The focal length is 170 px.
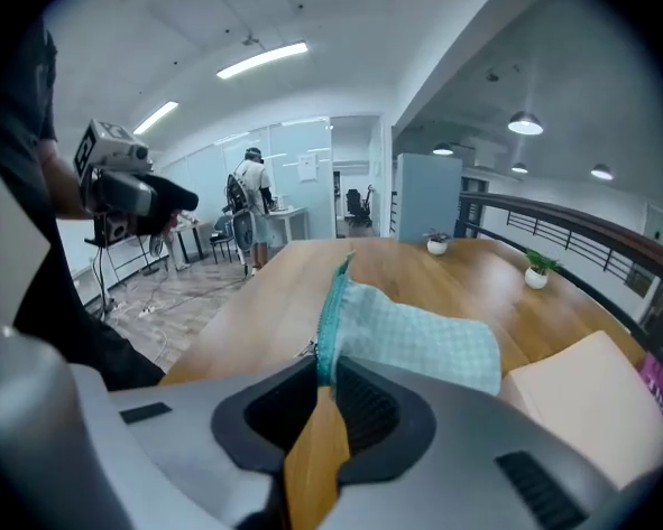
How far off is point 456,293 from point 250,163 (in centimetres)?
215.4

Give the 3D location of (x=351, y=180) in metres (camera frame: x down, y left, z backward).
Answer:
(-2.707, -0.646, -5.148)

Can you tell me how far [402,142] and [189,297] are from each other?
574.0 cm

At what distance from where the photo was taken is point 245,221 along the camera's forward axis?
5.681 ft

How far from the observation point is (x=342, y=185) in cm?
524.2

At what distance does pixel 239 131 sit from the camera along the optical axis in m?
2.596

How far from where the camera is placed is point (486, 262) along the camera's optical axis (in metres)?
0.421

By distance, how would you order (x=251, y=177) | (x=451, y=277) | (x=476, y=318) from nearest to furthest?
(x=476, y=318)
(x=451, y=277)
(x=251, y=177)

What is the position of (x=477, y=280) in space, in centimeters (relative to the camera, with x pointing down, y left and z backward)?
(3.5, -35.5, -33.8)

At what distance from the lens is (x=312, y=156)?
270.4 cm

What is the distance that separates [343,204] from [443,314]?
18.516 feet

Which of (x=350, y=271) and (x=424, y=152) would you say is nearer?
(x=350, y=271)

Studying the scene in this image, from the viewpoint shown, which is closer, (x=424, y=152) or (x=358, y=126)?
(x=358, y=126)

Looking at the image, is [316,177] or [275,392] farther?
[316,177]

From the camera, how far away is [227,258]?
3.012 meters

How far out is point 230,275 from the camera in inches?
91.57

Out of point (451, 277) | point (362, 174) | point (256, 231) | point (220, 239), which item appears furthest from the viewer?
point (362, 174)

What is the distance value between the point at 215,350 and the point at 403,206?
2.177ft

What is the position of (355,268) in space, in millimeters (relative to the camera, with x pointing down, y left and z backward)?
(9, -62, -445)

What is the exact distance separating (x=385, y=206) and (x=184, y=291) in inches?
137.89

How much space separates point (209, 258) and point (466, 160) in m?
6.849

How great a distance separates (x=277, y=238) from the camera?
3350mm

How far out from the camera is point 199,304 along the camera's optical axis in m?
1.661
